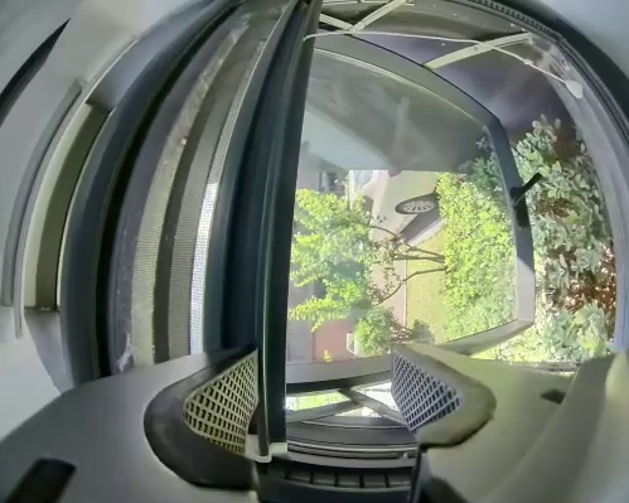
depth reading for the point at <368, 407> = 17.0 centimetres.
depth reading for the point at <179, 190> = 20.8 centimetres.
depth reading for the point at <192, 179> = 22.1 centimetres.
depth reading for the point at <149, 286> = 17.1 centimetres.
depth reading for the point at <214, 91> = 23.2 centimetres.
